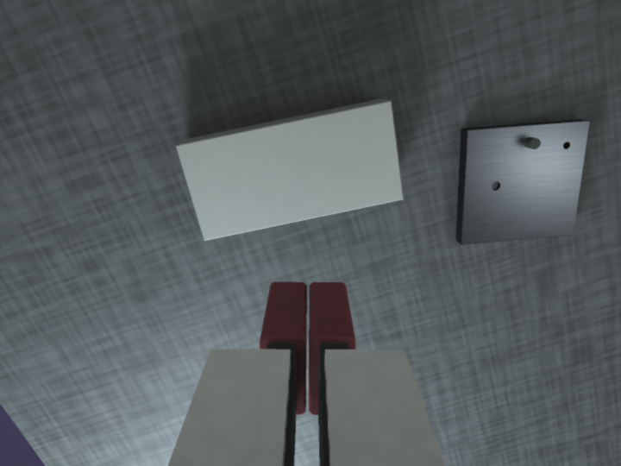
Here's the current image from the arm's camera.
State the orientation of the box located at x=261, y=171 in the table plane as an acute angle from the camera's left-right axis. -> 11°
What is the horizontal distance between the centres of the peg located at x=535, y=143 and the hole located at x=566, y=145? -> 3.2 centimeters
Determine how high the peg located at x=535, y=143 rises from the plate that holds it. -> 0.9 centimeters
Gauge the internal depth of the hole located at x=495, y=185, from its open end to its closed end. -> 0.4 centimeters
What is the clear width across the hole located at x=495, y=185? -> 0.8 centimeters
